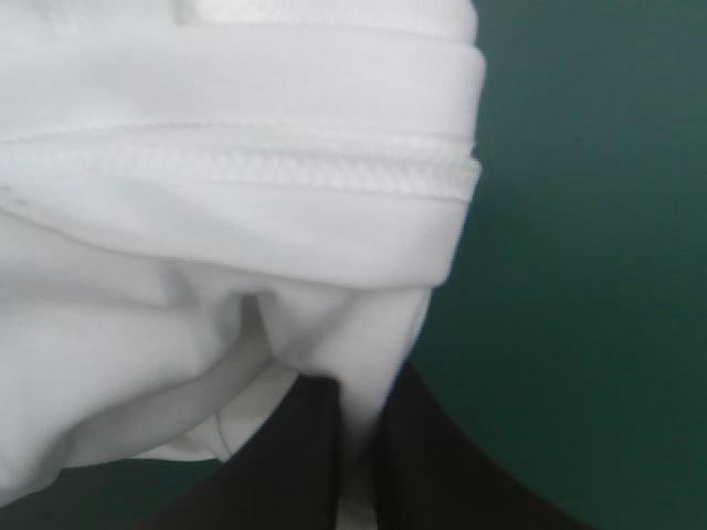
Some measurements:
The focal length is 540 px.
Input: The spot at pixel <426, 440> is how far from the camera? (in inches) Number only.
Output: 3.2
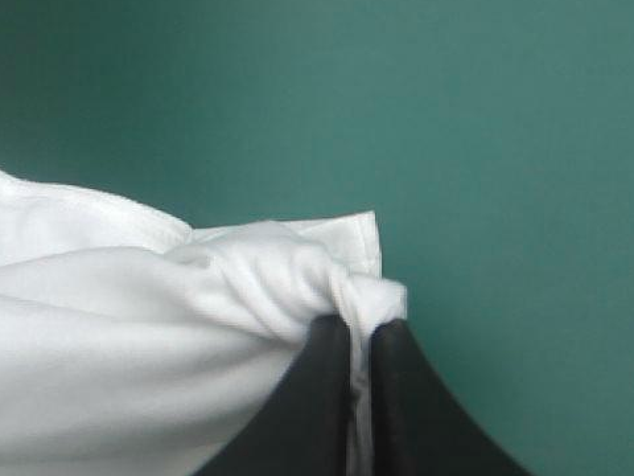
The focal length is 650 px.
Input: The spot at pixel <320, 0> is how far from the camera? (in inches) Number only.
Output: 9.6
